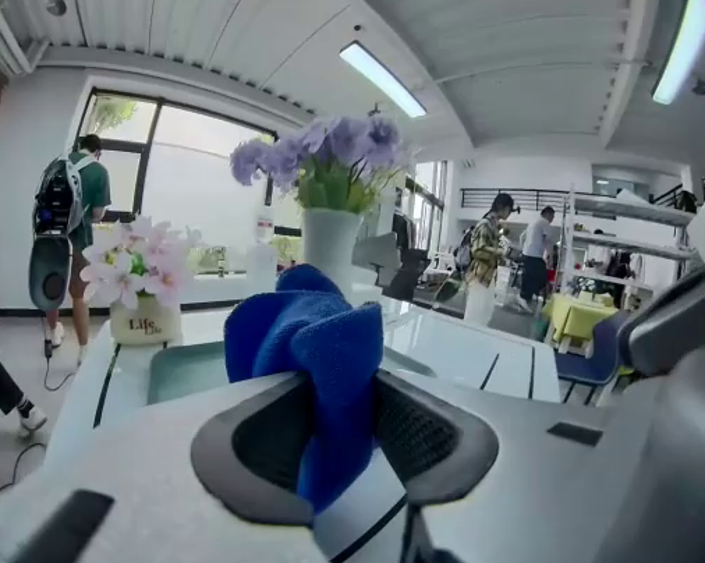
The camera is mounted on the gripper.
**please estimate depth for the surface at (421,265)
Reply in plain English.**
Estimated at 287cm.

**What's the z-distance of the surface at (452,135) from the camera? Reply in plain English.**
277cm.

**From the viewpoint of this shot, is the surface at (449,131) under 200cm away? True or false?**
False

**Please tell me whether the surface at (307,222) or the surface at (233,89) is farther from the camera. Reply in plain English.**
It's the surface at (233,89).

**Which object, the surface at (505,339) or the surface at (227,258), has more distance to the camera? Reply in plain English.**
That would be the surface at (227,258).

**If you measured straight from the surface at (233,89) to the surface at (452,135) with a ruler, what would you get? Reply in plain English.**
Straight line: 323cm.

